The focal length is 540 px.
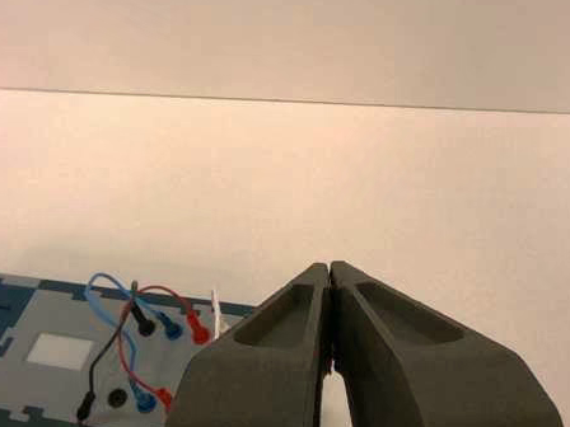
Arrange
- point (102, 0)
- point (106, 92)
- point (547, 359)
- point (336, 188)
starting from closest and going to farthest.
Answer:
1. point (547, 359)
2. point (336, 188)
3. point (102, 0)
4. point (106, 92)

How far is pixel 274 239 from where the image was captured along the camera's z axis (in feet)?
1.867

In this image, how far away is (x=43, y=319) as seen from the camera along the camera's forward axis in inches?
17.63

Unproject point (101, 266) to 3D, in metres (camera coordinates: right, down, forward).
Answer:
(-0.195, 0.056, 0.584)

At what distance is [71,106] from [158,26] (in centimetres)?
19.9

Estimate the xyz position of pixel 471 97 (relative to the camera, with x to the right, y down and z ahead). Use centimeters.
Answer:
(22.2, -13.9, 63.3)

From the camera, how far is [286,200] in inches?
23.71

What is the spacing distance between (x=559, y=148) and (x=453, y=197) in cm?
13.8

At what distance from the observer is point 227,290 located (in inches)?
21.20

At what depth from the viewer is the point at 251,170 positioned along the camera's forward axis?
640mm

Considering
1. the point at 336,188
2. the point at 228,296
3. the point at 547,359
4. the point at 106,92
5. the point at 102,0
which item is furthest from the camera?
the point at 106,92

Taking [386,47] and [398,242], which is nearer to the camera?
[398,242]

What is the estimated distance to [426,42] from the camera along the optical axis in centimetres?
59.7

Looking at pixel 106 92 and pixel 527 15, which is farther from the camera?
pixel 106 92

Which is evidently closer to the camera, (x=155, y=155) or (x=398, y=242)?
(x=398, y=242)

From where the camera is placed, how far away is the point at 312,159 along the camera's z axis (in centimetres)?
63.5

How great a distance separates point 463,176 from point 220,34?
13.26 inches

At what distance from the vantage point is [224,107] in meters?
0.724

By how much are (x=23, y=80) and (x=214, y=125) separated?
332mm

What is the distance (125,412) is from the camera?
0.386 m

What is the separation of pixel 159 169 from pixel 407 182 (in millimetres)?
298

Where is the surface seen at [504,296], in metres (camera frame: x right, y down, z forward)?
(0.199, 0.075, 0.486)

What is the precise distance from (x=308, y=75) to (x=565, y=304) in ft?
1.282
